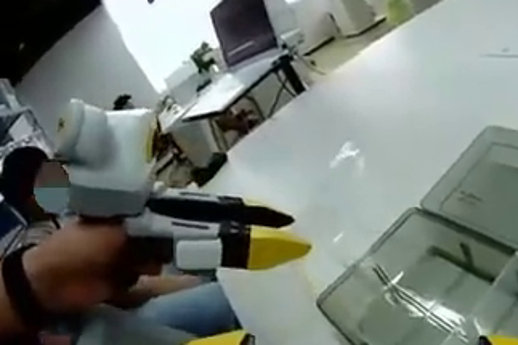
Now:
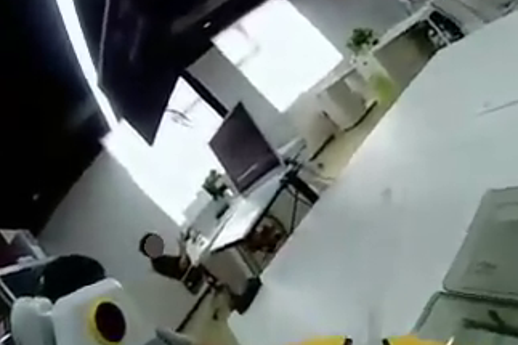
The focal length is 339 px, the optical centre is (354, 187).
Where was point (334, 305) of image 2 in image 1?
[297, 198]
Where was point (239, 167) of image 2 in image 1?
[234, 42]
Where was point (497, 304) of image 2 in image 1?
[473, 238]
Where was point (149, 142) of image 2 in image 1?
[150, 0]
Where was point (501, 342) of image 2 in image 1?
[463, 281]
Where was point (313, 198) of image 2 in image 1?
[299, 89]
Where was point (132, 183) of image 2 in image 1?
[120, 42]
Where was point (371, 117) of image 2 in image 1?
[376, 31]
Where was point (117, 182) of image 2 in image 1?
[106, 39]
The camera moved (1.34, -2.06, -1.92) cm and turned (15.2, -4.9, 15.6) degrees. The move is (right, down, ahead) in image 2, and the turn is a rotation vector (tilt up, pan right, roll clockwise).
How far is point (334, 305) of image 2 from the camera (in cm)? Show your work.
Match in image 1: (297, 198)
Lens distortion: too large to triangulate
Depth by eye: about 48.0 cm
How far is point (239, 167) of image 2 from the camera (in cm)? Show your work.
Match in image 1: (234, 42)
Lens distortion: too large to triangulate
Depth by eye: about 108.2 cm
